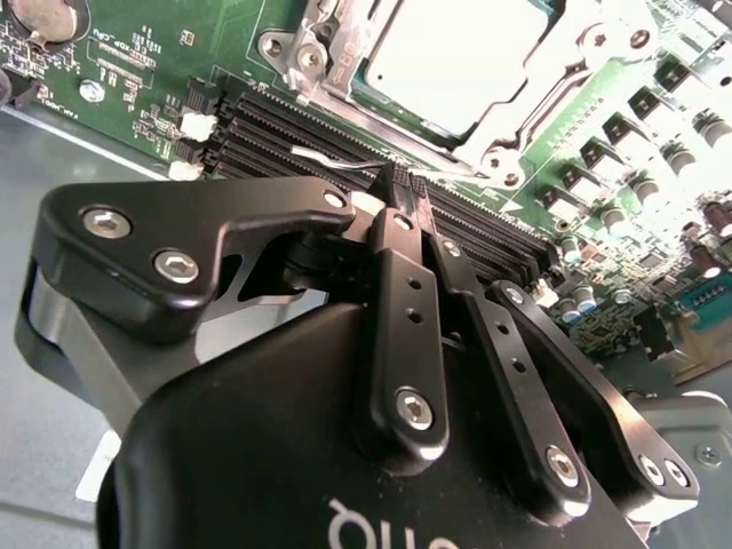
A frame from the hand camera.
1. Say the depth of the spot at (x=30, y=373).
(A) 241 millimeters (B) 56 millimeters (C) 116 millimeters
(C) 116 millimeters
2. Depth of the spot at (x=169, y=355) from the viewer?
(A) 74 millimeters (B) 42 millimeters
(A) 74 millimeters
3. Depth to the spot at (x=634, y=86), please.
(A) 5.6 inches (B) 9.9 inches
(A) 5.6 inches
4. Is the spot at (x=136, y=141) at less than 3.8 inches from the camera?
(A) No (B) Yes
(A) No
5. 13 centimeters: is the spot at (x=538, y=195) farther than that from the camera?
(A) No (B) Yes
(B) Yes
